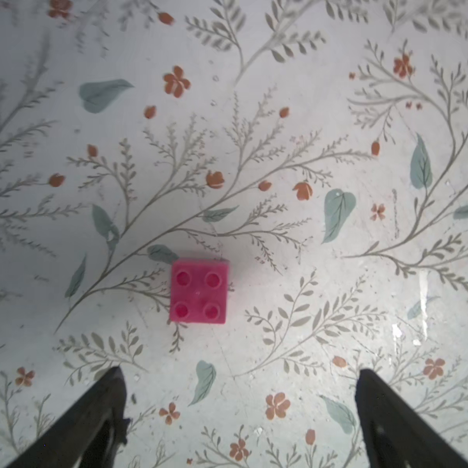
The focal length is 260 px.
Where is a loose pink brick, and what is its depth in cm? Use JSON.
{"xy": [199, 291], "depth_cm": 14.5}
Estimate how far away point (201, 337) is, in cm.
16.6
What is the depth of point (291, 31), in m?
0.163
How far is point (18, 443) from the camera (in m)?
0.164
